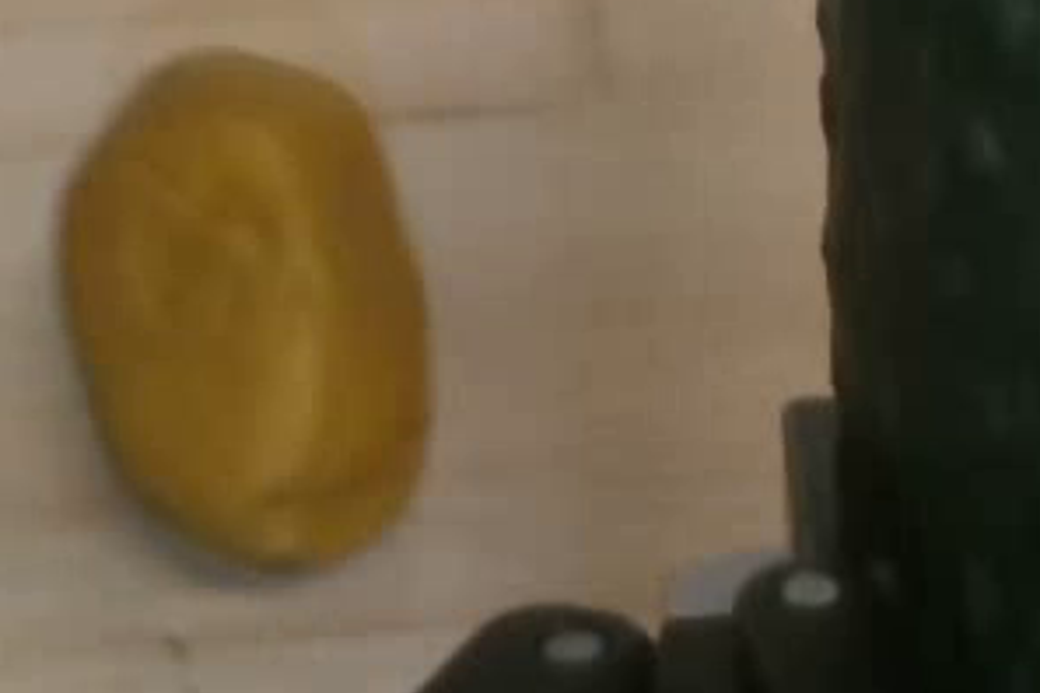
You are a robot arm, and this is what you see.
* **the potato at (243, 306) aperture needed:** 63 mm
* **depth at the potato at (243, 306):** 344 mm
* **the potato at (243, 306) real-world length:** 90 mm
